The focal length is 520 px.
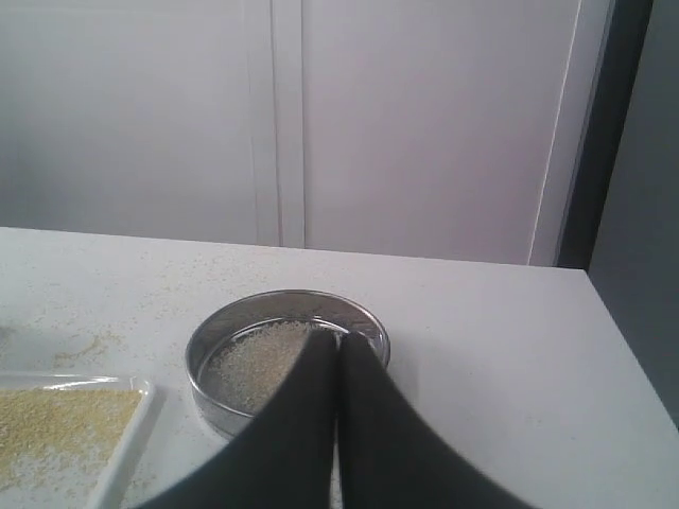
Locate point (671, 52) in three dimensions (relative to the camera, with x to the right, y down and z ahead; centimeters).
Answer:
(50.4, -27.2, 79.8)

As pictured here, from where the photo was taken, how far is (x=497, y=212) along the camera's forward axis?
1.144 meters

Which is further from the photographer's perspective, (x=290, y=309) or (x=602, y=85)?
(x=602, y=85)

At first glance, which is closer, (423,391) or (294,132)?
(423,391)

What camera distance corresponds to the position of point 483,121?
1056 mm

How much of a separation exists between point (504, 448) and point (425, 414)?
2.99 inches

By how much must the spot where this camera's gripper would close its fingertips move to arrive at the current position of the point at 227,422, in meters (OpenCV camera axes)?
(-0.097, 0.136, 0.343)

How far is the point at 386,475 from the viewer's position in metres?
0.065

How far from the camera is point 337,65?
1045mm

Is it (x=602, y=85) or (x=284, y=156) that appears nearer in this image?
(x=602, y=85)

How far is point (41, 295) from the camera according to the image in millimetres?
697

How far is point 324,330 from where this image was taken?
623mm

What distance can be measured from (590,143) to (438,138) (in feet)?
0.948

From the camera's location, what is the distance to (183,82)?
1108 millimetres

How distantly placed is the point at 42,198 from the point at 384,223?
0.839 m

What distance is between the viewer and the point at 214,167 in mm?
1184

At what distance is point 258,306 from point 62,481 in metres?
0.256

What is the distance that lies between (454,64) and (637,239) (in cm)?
45.4

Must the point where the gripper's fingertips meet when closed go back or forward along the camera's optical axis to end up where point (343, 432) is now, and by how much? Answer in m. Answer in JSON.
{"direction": "back", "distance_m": 0.029}

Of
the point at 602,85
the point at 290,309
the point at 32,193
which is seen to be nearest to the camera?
the point at 290,309

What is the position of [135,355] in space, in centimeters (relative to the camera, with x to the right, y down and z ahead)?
(-22.6, 13.8, 58.6)

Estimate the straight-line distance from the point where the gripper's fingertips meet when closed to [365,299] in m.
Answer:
0.579

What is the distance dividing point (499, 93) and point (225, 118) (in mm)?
567

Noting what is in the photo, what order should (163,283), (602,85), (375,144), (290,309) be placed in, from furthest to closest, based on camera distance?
(375,144)
(602,85)
(163,283)
(290,309)

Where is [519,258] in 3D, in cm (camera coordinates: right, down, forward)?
(40.9, 5.9, 118.7)

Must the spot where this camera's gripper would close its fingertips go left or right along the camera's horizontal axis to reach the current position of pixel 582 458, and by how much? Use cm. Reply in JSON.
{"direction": "right", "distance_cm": 21.6}

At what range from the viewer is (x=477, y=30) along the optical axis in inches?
38.67
